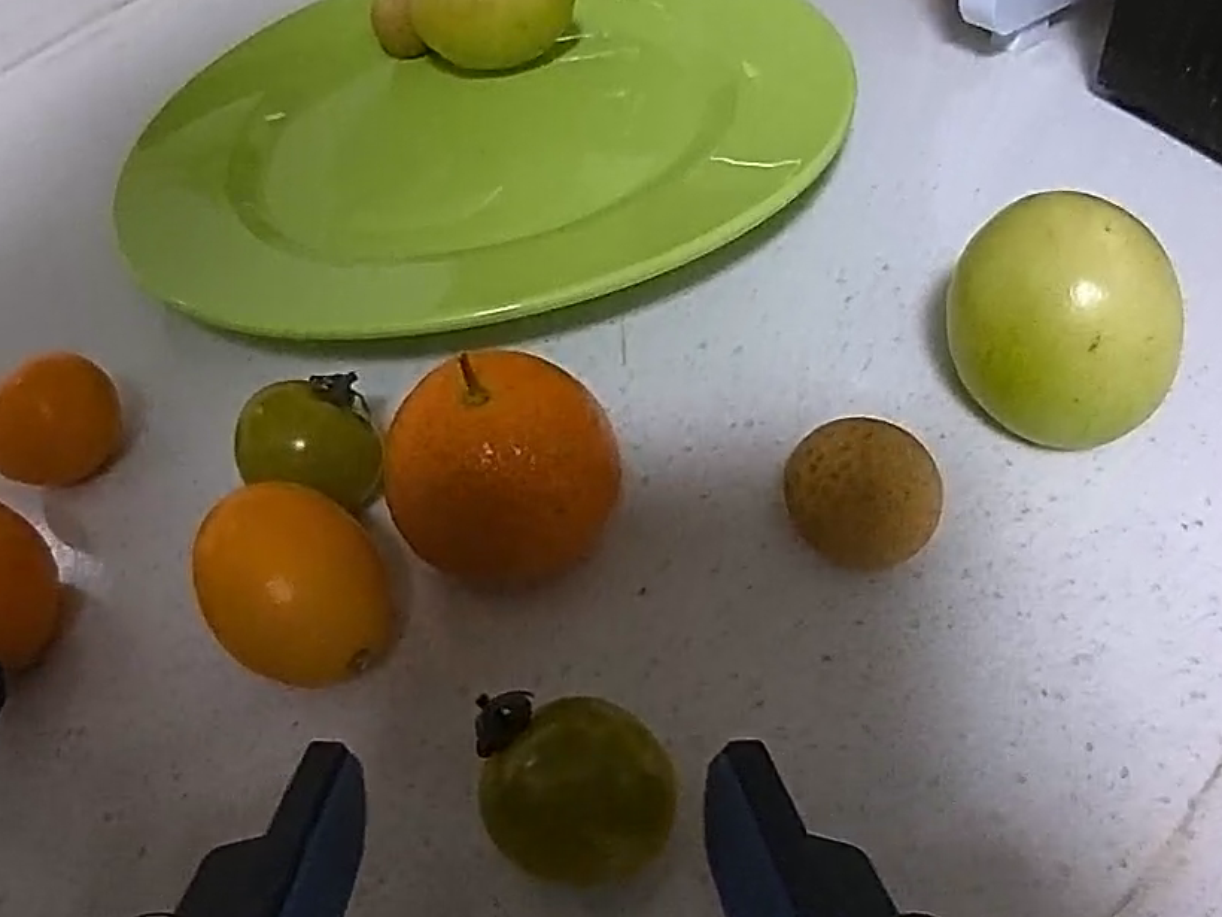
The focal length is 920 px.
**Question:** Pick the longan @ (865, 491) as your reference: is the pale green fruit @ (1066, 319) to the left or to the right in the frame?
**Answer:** Right

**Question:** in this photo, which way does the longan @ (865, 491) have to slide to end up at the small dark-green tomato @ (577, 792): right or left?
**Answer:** Left

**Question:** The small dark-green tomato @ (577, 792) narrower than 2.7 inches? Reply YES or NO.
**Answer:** YES

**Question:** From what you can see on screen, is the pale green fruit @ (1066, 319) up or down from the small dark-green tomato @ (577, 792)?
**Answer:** Up

